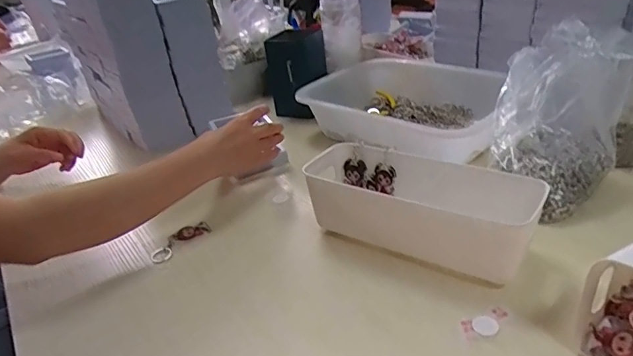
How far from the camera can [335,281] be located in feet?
1.819

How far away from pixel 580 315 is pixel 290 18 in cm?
78.7

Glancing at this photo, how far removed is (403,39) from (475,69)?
0.790 feet

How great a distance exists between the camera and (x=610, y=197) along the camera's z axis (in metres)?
0.572

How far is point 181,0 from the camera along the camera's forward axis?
0.797m

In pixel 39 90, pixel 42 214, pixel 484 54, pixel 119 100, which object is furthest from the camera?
pixel 39 90

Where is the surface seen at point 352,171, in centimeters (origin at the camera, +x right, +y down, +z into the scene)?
(4.5, -0.8, 59.5)

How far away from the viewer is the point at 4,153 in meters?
0.696

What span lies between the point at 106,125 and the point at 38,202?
1.738ft

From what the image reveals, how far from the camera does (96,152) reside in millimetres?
904

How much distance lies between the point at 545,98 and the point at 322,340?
39.3 cm

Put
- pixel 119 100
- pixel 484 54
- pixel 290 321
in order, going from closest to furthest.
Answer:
pixel 290 321, pixel 484 54, pixel 119 100

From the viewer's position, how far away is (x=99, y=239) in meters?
0.542

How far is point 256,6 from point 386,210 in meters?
0.643

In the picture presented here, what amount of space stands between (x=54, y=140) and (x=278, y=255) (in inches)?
15.54

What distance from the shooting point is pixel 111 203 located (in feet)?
1.743

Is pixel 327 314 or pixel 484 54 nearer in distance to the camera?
pixel 327 314

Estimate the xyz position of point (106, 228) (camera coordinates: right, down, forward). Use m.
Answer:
(-0.238, 0.058, 0.535)

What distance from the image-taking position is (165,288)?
0.554 metres

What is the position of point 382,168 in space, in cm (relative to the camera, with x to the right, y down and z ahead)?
(8.1, -1.1, 57.4)

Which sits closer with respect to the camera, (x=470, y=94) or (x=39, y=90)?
(x=470, y=94)

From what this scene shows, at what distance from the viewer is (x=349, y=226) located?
0.545 m

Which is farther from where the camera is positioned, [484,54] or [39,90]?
[39,90]
